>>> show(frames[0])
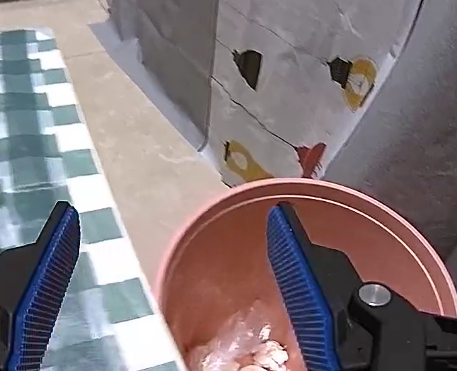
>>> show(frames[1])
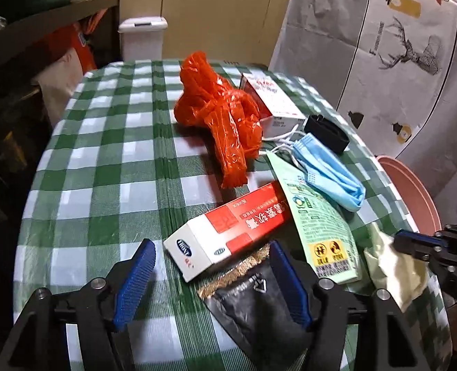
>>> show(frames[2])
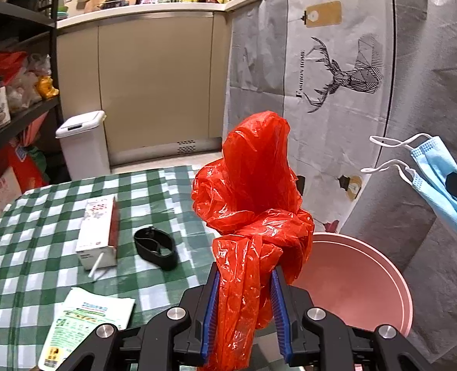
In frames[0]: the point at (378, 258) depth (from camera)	398 mm.
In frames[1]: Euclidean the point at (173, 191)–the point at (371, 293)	212 mm.
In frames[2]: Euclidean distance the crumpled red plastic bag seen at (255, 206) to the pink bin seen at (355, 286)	381 mm.
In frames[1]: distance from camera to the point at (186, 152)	212 mm.
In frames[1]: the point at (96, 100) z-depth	247 mm.
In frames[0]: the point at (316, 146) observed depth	542 mm.
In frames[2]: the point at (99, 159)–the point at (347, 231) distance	932 mm.
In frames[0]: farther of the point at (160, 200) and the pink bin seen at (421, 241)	The point at (160, 200).
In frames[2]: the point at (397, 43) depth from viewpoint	278 mm.
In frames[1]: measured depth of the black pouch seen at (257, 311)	125 mm.
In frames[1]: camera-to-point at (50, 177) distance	155 mm.
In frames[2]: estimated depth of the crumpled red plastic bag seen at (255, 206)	128 mm.
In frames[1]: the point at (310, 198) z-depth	173 mm.
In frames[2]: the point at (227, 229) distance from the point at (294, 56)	561 mm.
